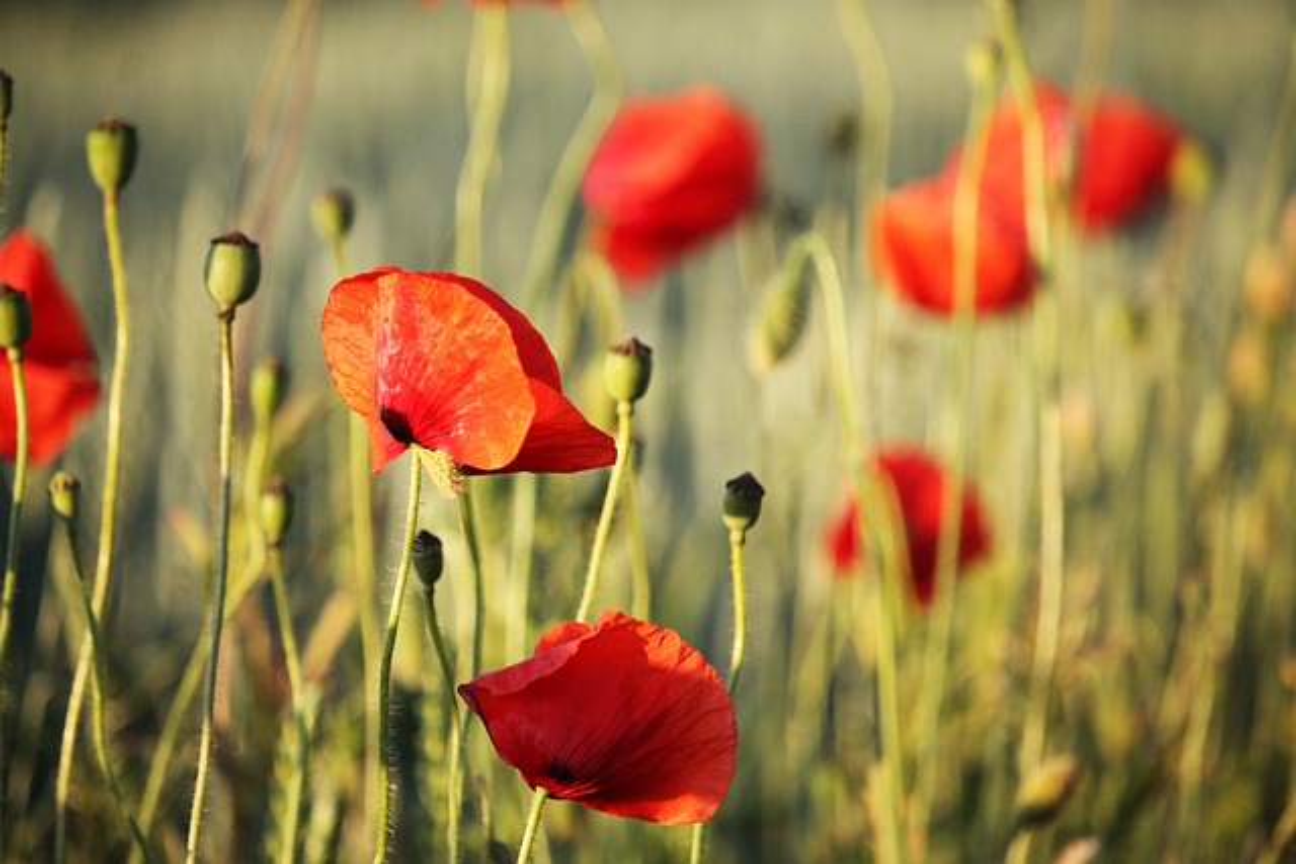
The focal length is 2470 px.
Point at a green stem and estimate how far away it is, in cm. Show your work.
Position in the image: (608, 506)
Endpoints: (582, 620), (630, 403)
Size in the image = √((630 - 582)² + (620 - 403)²) = 222 px
Real size ≈ 4.6 cm
Depth = focal length × real size / size in the image = 2470 × 4.6 / 222 = 51.2 cm
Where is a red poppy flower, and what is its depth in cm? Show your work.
Position in the image: (452, 375)
Endpoints: (327, 302), (610, 464)
Size in the image = √((610 - 327)² + (464 - 302)²) = 326 px
Real size ≈ 6.4 cm
Depth = focal length × real size / size in the image = 2470 × 6.4 / 326 = 48.5 cm
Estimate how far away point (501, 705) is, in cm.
47.4
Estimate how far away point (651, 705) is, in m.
0.486
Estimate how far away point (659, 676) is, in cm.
48.5
